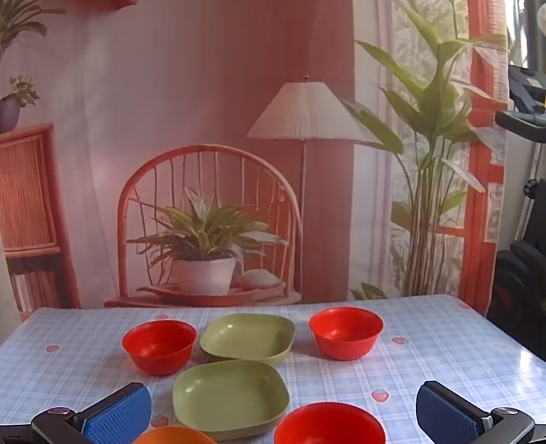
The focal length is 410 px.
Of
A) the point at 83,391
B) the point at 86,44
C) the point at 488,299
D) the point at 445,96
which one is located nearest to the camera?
the point at 83,391

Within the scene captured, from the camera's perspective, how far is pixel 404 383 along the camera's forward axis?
20.92 inches

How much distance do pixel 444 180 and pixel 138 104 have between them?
688mm

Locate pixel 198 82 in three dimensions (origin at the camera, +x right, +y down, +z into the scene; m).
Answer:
(-0.151, -0.291, 0.804)

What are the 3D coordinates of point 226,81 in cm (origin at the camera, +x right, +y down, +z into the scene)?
(-9.4, -29.0, 80.6)

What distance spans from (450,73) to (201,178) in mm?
594

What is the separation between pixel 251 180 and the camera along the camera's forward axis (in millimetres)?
862

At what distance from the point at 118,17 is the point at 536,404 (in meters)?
1.03

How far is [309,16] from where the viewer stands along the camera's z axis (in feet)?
2.55

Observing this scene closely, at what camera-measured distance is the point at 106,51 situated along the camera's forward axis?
2.546 feet

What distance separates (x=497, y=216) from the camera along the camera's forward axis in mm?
901

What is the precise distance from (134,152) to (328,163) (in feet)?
1.35

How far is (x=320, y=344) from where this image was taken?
0.60m

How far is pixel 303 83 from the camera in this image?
32.04 inches

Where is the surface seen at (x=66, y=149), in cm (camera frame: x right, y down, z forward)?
(-45.3, -17.4, 81.8)

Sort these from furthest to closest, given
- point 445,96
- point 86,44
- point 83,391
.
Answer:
point 445,96
point 86,44
point 83,391

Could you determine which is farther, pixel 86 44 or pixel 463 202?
pixel 463 202

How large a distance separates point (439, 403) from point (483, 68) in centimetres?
93.1

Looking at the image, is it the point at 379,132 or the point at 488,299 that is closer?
the point at 379,132

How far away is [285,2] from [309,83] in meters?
0.18

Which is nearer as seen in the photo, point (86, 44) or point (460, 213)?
point (86, 44)

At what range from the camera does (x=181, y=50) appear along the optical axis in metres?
0.79

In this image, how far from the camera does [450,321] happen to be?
70.5cm
